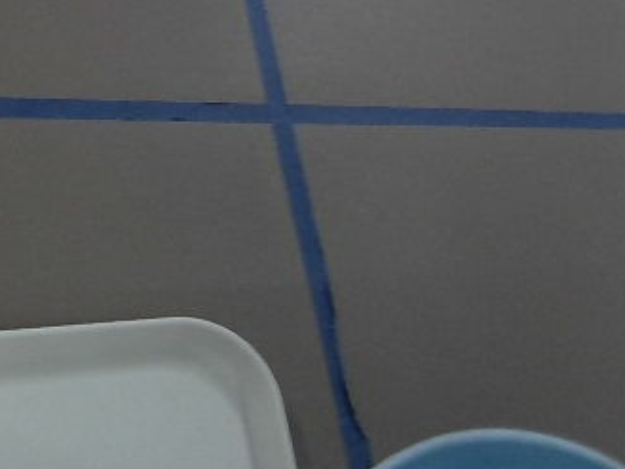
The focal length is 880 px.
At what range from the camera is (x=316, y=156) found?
40.9 centimetres

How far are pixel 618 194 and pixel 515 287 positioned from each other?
104 millimetres

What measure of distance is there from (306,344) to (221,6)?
17.4 cm

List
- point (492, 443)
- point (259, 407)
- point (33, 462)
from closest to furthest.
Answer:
1. point (492, 443)
2. point (33, 462)
3. point (259, 407)

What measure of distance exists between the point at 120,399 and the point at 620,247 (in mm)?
279

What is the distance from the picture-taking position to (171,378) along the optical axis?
325 mm

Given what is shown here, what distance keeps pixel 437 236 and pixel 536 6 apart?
0.196m

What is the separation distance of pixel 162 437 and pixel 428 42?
26.8 centimetres

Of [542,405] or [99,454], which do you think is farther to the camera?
[542,405]

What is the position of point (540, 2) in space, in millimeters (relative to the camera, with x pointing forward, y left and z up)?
(541, -137, 140)

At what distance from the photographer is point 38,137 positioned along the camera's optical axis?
348 millimetres

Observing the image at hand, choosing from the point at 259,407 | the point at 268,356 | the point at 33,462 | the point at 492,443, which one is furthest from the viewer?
the point at 268,356

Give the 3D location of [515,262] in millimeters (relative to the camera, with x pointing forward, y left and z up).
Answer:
(434, -96, -13)

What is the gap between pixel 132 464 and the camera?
0.306m

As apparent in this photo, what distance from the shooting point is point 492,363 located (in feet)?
1.312

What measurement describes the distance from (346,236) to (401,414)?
0.080 metres

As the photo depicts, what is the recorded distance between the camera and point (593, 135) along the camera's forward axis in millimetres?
503

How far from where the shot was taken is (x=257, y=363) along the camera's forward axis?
333mm

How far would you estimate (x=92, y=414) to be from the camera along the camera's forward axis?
0.307 meters

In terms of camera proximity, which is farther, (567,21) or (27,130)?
(567,21)

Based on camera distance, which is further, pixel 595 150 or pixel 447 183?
pixel 595 150

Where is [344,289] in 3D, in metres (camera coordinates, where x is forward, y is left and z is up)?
(0.383, -0.013, -0.023)

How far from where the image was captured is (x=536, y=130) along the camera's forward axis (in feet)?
1.591
